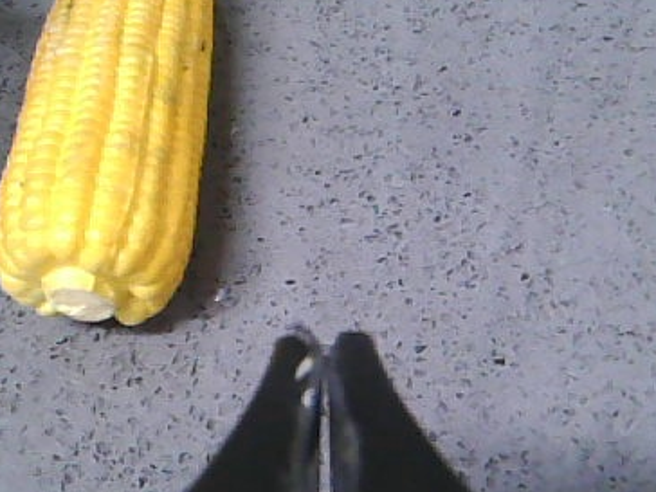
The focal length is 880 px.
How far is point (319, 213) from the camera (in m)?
0.26
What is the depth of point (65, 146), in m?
0.22
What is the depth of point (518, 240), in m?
0.25
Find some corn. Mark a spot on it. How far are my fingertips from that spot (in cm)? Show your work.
Where the fingertips would meet: at (327, 397), depth: about 11.7 cm
Corn: at (96, 195), depth: about 21.2 cm
Forward = object depth - fingertip depth = 21.2 - 11.7 = 9.5 cm
Right of the fingertips: about -5.5 cm
Down from the fingertips: about -2.3 cm
Straight-line distance = sqrt(forward^2 + right^2 + down^2) = sqrt(9.5^2 + (-5.5)^2 + (-2.3)^2) = 11.2 cm
